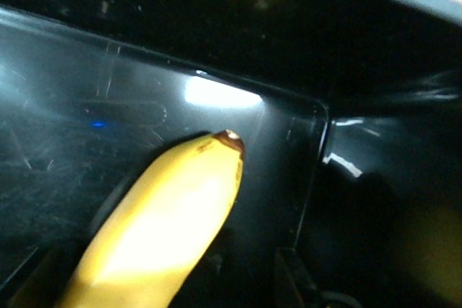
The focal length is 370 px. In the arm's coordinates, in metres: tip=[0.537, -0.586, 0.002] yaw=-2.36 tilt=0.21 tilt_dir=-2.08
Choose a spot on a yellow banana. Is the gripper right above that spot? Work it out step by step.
Yellow banana: pixel (157, 251)
Spot straight below the gripper: (166, 271)
Offset right in the picture ≈ -0.007 m
Offset up in the picture ≈ 0.021 m
Picture right, in the arm's axes = (cos(yaw), sin(yaw)) = (cos(-2.36), sin(-2.36)) = (-0.710, -0.704)
Picture up, in the arm's axes = (-sin(yaw), cos(yaw)) = (0.704, -0.710)
Move = offset right × picture right + offset up × picture up = -0.007 × (-0.710, -0.704) + 0.021 × (0.704, -0.710) = (0.020, -0.010) m
New position = tip + move = (0.537, -0.586) + (0.020, -0.010) = (0.557, -0.596) m
Length of the move = √(0.020² + (-0.010)²) = 0.022 m
Lined up (within 0.02 m)? 0.022 ≥ 0.02, so no
